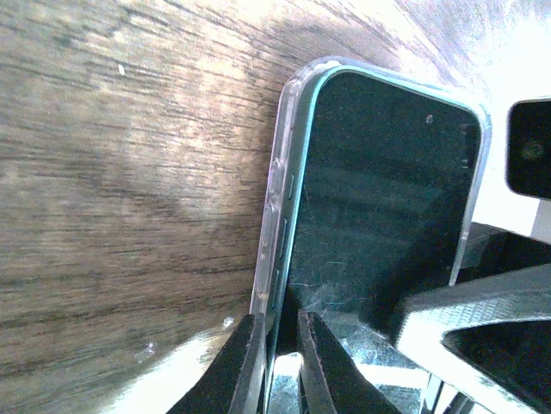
Q1. From this vantage point, how far off is the spot at pixel (83, 97) (millimeters)? Leave out the unit.
A1. 62

Q2. Distance of the spot at pixel (18, 158) from the lens (millimeters)? Leave out the unit.
A2. 57

Q3. Please give distance of the spot at pixel (369, 151) from the spot at pixel (83, 97). Measure in millimeters. Leave out the unit.
A3. 73

Q4. I'd like the distance from the camera to the spot at pixel (325, 41). Measure in millimeters. Leave out the unit.
A4. 108

Q5. Find the real distance, not the image one, between the spot at pixel (325, 41) and the spot at pixel (337, 165). Measure in millimeters. Leave out the unit.
A5. 44

Q6. How far does the spot at pixel (18, 158) sit from the spot at pixel (333, 283) (millimeters)? Leave out the unit.
A6. 83

